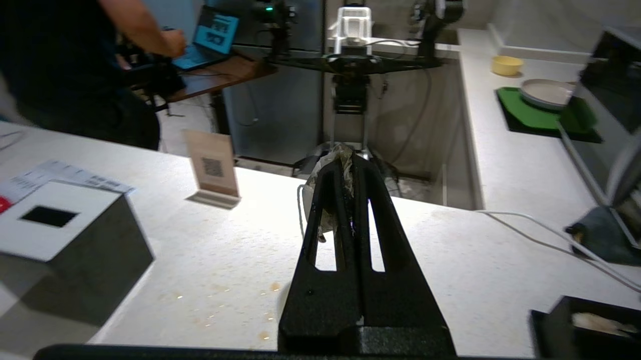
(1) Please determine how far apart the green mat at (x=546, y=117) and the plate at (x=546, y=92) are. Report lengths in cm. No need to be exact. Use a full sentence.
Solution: In the real scene, the green mat at (x=546, y=117) and the plate at (x=546, y=92) are separated by 14 cm, point to point.
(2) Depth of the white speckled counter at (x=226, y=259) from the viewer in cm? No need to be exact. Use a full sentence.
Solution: The white speckled counter at (x=226, y=259) sits 57 cm from the camera.
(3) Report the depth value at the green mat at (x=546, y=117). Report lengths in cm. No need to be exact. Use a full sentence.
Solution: Measured from the camera, the green mat at (x=546, y=117) is 92 cm away.
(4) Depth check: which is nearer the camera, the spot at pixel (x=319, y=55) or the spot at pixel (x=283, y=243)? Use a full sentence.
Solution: Between the spot at pixel (x=319, y=55) and the spot at pixel (x=283, y=243), the lens is nearest to the spot at pixel (x=283, y=243).
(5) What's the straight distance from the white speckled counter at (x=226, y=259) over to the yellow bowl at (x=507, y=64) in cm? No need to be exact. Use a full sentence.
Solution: From the white speckled counter at (x=226, y=259) to the yellow bowl at (x=507, y=64) it is 121 cm.
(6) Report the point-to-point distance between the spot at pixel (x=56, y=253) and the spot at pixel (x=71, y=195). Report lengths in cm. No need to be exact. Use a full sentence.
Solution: The direct distance between the spot at pixel (x=56, y=253) and the spot at pixel (x=71, y=195) works out to 12 cm.
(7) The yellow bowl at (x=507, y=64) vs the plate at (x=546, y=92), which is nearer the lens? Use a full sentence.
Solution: Weighing the yellow bowl at (x=507, y=64) against the plate at (x=546, y=92) for camera distance, the nearer is the plate.
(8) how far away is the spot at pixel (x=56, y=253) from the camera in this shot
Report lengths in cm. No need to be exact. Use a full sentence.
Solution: In camera coordinates, the spot at pixel (x=56, y=253) has a depth of 39 cm.
